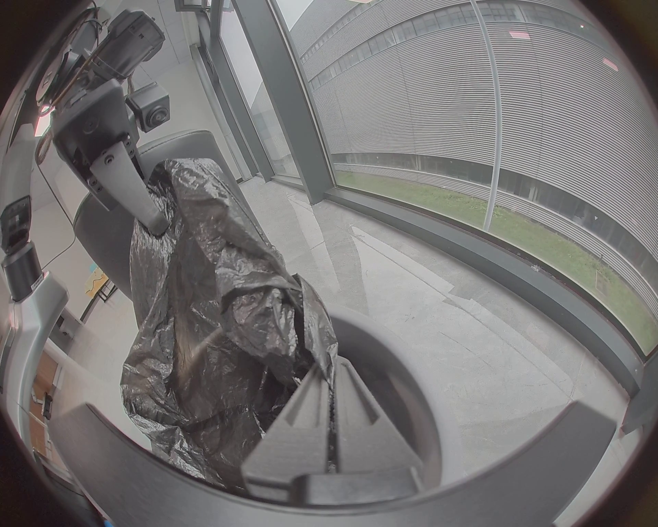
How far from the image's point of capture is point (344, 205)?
79.7 cm

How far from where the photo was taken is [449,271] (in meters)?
0.386

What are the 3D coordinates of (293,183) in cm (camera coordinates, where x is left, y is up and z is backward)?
(26.7, 62.6, -131.2)

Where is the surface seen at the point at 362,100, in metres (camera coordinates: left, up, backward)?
(-0.114, 0.548, -0.461)

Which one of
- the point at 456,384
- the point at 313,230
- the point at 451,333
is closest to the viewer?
the point at 456,384

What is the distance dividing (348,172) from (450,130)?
511mm

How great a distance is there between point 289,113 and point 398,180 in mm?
587

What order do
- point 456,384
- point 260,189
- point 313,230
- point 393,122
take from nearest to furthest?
point 456,384
point 393,122
point 313,230
point 260,189

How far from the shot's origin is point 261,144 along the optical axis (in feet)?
5.838

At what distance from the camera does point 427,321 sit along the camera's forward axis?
12.72 inches

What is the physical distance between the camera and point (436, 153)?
38.3 centimetres

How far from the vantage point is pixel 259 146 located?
1.810 metres

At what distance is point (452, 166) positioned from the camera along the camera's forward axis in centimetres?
36.6

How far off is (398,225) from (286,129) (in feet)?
2.203

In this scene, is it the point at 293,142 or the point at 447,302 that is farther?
the point at 293,142

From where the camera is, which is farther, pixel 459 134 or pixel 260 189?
pixel 260 189

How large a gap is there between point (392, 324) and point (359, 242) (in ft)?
1.001

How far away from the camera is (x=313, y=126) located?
726 millimetres

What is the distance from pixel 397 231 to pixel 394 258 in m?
0.130

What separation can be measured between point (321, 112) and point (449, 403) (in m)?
1.046

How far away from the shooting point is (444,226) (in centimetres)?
43.7

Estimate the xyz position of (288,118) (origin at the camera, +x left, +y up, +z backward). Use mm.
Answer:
(180, 667, -668)

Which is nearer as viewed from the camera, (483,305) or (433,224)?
(483,305)
